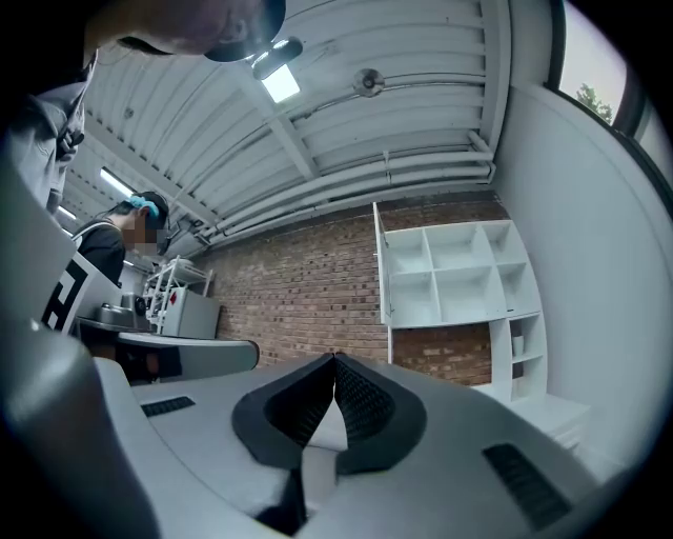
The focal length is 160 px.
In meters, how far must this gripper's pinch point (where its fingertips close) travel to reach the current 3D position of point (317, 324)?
1.312

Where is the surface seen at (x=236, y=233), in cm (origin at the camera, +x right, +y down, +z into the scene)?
(-148.4, -59.9, 208.1)

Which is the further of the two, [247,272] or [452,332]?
[247,272]

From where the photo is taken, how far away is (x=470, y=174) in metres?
1.053

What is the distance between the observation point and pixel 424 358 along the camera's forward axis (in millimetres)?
970

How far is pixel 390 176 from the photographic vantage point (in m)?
1.287

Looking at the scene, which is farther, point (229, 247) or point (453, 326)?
point (229, 247)

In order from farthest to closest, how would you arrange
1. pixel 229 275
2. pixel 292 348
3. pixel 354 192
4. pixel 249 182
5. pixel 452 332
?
pixel 229 275 → pixel 249 182 → pixel 354 192 → pixel 292 348 → pixel 452 332

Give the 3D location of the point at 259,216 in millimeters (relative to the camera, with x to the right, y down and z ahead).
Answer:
(-977, -726, 1828)

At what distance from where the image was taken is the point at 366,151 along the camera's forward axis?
1408 millimetres

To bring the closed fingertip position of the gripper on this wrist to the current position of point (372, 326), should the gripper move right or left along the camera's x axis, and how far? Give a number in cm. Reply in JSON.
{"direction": "right", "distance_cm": 28.9}

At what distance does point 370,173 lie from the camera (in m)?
1.254

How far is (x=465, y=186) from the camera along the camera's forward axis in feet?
4.236

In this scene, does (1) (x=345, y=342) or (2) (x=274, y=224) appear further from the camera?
(2) (x=274, y=224)

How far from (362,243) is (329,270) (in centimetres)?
40.3

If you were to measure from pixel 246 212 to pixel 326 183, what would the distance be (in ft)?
3.518

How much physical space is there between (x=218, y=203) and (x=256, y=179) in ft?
3.014

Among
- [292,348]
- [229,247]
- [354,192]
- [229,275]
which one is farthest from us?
[229,247]

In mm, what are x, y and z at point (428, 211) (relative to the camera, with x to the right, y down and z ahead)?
(907, -618, 1378)

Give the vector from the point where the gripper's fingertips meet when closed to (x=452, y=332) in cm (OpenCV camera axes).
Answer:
(84.8, 37.0, 85.4)

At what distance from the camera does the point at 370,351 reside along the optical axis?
3.677 ft

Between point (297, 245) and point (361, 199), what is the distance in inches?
35.16

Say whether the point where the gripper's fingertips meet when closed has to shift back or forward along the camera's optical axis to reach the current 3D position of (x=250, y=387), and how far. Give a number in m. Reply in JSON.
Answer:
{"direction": "back", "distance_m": 0.045}

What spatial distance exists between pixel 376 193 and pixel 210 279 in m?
2.703

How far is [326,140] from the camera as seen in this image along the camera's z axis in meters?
1.319

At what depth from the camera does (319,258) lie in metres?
1.604

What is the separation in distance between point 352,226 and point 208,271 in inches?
95.33
